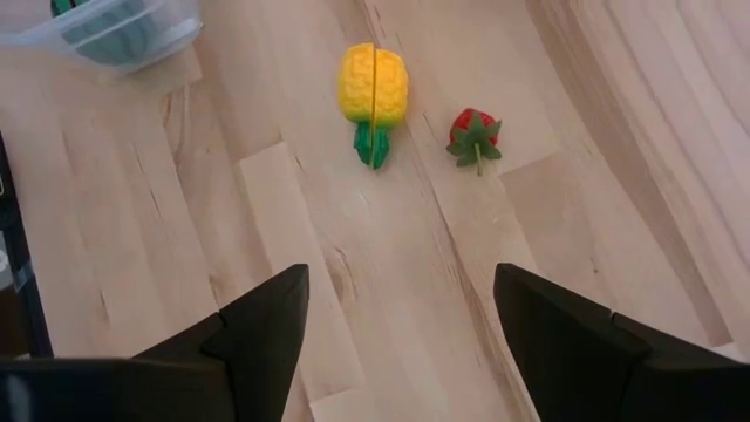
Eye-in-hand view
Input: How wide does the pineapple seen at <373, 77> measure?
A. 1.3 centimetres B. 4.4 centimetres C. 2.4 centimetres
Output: B.
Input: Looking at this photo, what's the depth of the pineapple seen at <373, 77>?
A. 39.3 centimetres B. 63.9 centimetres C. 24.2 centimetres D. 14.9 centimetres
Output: C.
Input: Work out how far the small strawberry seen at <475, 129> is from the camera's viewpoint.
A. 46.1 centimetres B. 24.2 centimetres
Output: B.
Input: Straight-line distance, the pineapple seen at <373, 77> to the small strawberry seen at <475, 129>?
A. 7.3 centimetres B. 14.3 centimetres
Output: A.
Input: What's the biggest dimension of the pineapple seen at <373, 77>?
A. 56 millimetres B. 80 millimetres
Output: B.
